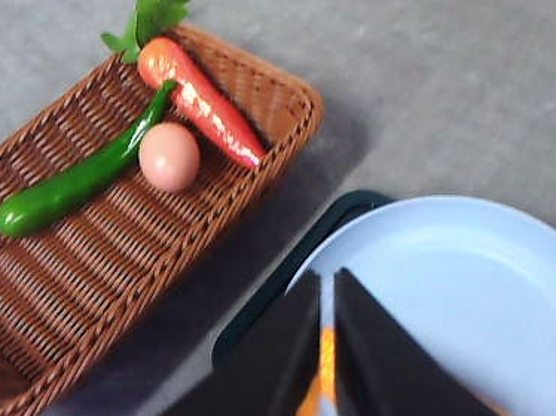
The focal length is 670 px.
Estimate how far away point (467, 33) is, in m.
0.57
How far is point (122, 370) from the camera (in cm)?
42.8
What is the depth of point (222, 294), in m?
0.45
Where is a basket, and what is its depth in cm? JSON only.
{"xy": [0, 321], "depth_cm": 46.0}
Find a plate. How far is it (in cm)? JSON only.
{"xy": [485, 284], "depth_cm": 41.4}
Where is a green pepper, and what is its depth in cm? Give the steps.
Position in the image: (60, 195)
Edges: (1, 233), (164, 113)
Apparent span = √((164 - 1)² + (233 - 113)²) = 202 px
Physical span ≈ 14.1 cm
Depth = focal length · physical span / apparent span = 670 · 14.1 / 202 = 46.8 cm
